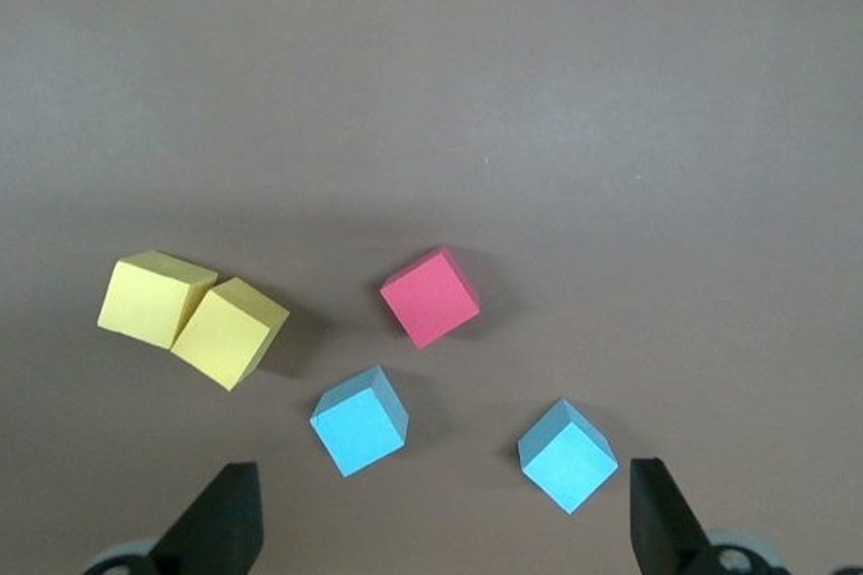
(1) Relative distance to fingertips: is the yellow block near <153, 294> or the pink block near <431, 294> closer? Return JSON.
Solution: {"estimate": "pink block"}
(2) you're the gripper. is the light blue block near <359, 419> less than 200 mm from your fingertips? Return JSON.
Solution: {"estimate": false}
